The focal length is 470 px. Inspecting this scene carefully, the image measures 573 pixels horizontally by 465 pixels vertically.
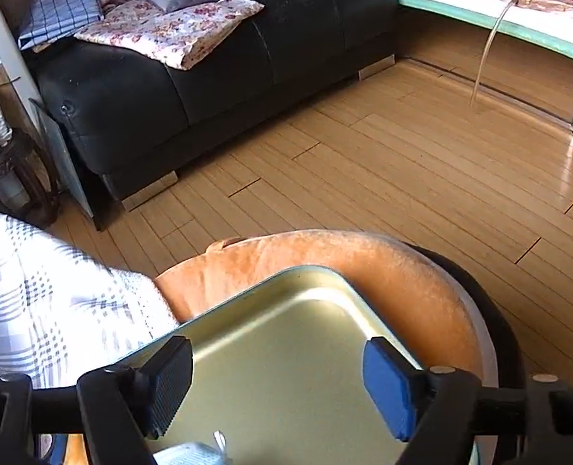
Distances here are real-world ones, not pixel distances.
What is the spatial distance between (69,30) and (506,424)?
128.9 cm

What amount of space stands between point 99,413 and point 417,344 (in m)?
0.258

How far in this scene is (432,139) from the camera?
1.071m

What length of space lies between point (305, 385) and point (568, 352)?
555 mm

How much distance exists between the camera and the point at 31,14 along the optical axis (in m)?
1.111

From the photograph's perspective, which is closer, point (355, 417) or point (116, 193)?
point (355, 417)

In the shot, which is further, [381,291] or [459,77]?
[459,77]

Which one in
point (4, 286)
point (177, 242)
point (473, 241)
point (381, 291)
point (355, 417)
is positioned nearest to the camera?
point (355, 417)

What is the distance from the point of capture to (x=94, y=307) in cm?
39.1

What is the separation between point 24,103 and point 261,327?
108.5 cm

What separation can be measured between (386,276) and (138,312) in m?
0.199

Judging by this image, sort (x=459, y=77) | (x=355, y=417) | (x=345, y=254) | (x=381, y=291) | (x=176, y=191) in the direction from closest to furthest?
(x=355, y=417) < (x=381, y=291) < (x=345, y=254) < (x=176, y=191) < (x=459, y=77)

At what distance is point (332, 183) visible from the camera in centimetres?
102.9

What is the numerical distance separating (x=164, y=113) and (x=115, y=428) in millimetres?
991

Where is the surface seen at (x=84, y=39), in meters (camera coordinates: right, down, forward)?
(-0.515, -0.497, 1.064)

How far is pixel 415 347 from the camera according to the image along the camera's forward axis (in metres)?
0.298

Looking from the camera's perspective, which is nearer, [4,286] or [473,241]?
[4,286]

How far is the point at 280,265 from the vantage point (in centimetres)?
37.2

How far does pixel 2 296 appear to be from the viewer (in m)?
0.467

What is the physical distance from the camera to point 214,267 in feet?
1.277

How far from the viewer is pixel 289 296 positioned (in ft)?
1.106

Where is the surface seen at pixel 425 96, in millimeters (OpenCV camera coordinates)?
(376, -367, 1209)

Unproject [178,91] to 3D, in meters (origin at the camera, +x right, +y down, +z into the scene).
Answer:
(-0.232, -0.306, 0.976)
